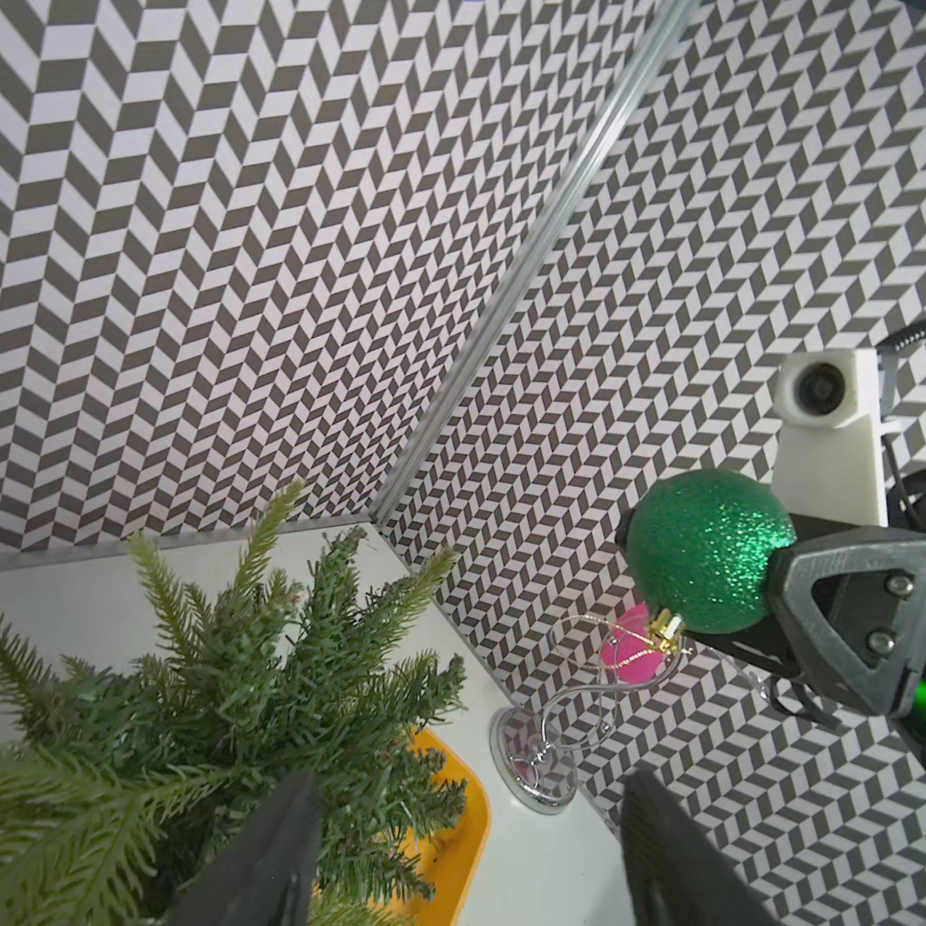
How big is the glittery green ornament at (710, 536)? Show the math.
True size ~ 5.2 cm
Endpoints: (682, 616), (734, 472)
Size in pixels = sqrt((734 - 682)**2 + (616 - 472)**2) = 153 px
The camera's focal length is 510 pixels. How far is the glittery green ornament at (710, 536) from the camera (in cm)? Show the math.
Depth = focal length * true size / size in pixels = 510 * 5.2 / 153 = 17.3 cm
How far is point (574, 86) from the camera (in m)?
0.658
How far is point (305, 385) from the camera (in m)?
0.681
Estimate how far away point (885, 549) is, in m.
0.184
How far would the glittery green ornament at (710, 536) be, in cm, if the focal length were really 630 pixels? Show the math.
Depth = focal length * true size / size in pixels = 630 * 5.2 / 153 = 21.4 cm
